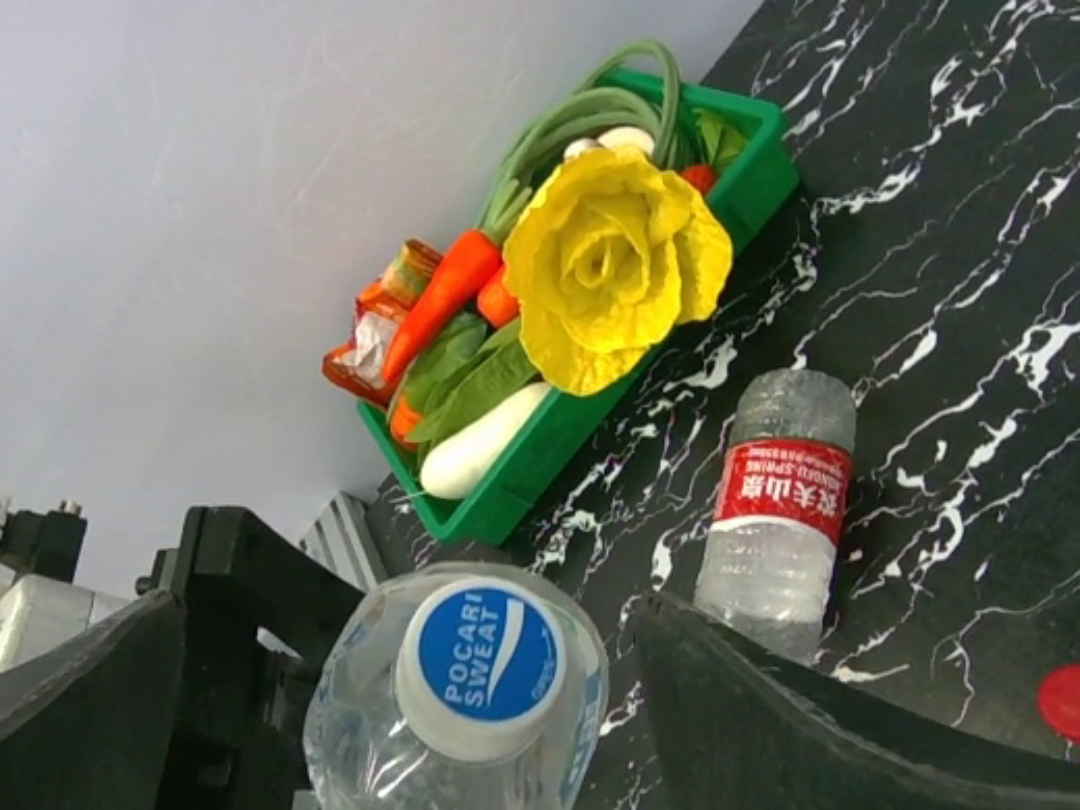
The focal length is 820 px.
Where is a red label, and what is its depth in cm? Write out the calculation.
Pixel: (781, 478)
Edges: (778, 517), (790, 441)
Apparent size = sqrt((790 - 778)**2 + (517 - 441)**2) = 77 px
Real size ~ 4.1 cm
Distance = focal length * real size / apparent size = 820 * 4.1 / 77 = 43.7 cm
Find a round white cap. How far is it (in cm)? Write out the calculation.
Pixel: (482, 663)
Edges: (438, 750), (519, 588)
Apparent size = sqrt((519 - 438)**2 + (750 - 588)**2) = 181 px
Real size ~ 3.2 cm
Distance = focal length * real size / apparent size = 820 * 3.2 / 181 = 14.5 cm
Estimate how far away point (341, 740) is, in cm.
17.2
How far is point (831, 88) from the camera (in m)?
0.57
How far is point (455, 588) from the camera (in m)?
0.15
